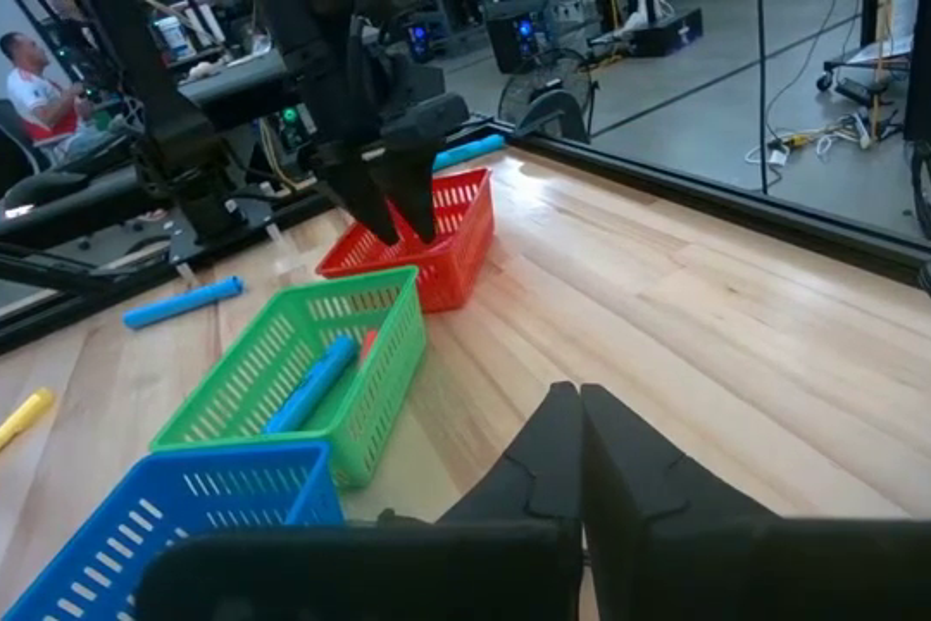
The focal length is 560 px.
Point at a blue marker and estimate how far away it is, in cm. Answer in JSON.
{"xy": [224, 290], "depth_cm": 56.0}
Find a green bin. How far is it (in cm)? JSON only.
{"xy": [319, 311], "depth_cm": 40.8}
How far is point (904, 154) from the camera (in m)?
2.18
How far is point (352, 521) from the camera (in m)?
0.29
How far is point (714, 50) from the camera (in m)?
4.14
